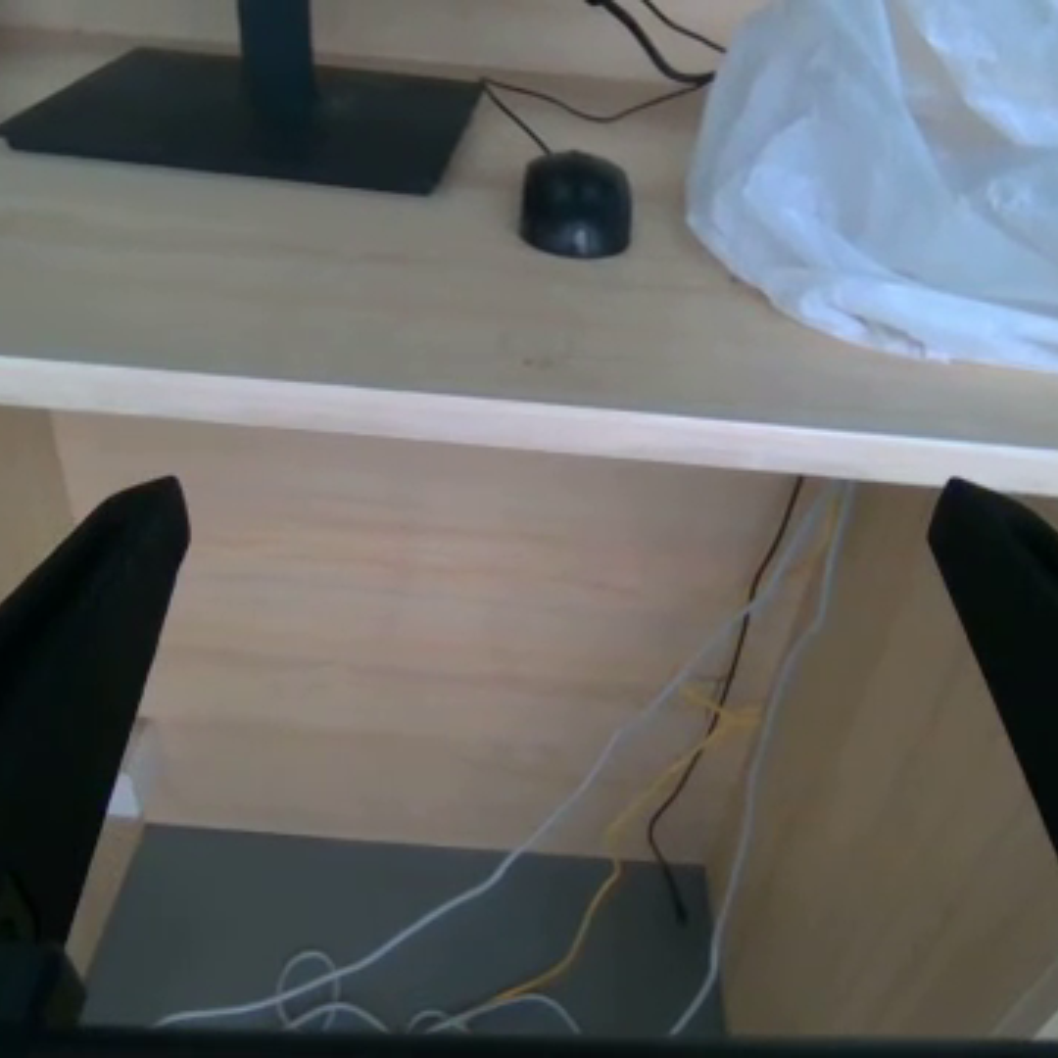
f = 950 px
Is the black mouse too wide to fit in the gripper, which opens to 80 millimetres? Reply YES or NO. Answer: NO
What horizontal direction, left or right, takes the black mouse to the bag at <971, 201> in this picture? Answer: Right
